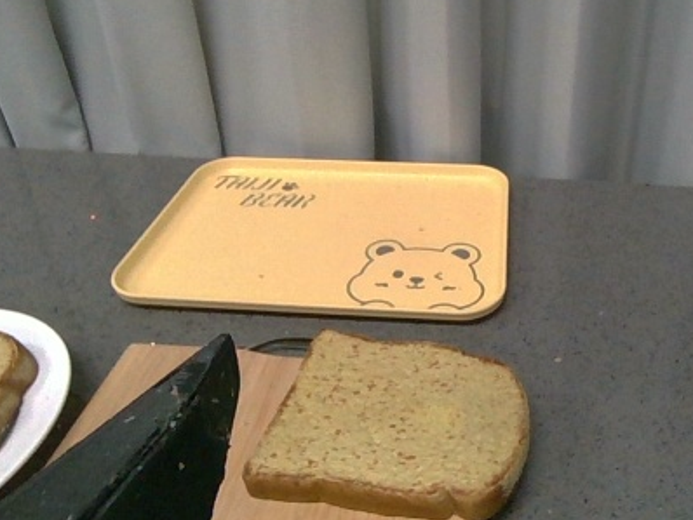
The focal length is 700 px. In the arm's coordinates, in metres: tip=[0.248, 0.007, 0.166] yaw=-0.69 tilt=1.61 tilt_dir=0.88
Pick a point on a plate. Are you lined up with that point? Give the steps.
Plate: pixel (42, 402)
Spot straight below the gripper: below the image
Error right in the image: about -0.253 m
Error up in the image: about 0.217 m
Image right, in the arm's axes = (cos(yaw), sin(yaw)) = (cos(-0.69), sin(-0.69)) = (0.771, -0.637)
Image up, in the arm's axes = (-sin(yaw), cos(yaw)) = (0.637, 0.771)
Move = error right * image right + error up * image up = -0.253 * (0.771, -0.637) + 0.217 * (0.637, 0.771) = (-0.057, 0.328) m
Target = tip + move = (0.248, 0.007) + (-0.057, 0.328) = (0.191, 0.335) m
Distance to move = sqrt((-0.057)^2 + 0.328^2) = 0.333 m
Lined up (within 0.02 m)? 0.333 >= 0.02, so no
